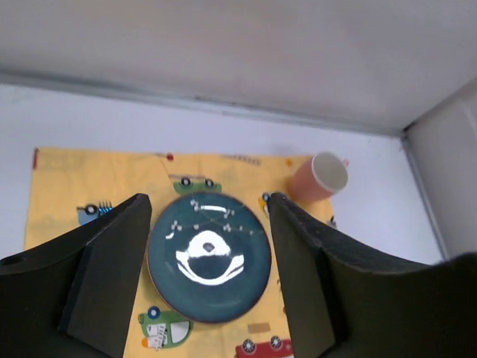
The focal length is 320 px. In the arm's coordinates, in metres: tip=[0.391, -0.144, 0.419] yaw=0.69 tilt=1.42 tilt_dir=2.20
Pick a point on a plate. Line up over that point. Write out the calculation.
Plate: at (208, 252)
Going straight down, the gripper lands at: (124, 302)
Error right in the image: about 0.126 m
Error up in the image: about 0.082 m
Image right, in the arm's axes = (cos(yaw), sin(yaw)) = (cos(0.69), sin(0.69)) = (0.771, 0.637)
Image up, in the arm's axes = (-sin(yaw), cos(yaw)) = (-0.637, 0.771)
Move = error right * image right + error up * image up = 0.126 * (0.771, 0.637) + 0.082 * (-0.637, 0.771) = (0.045, 0.143) m
Goal = tip + move = (0.391, -0.144) + (0.045, 0.143) = (0.436, -0.001) m
Distance to move = sqrt(0.045^2 + 0.143^2) = 0.150 m
Lined up to begin with (within 0.02 m)? 0.150 >= 0.02, so no
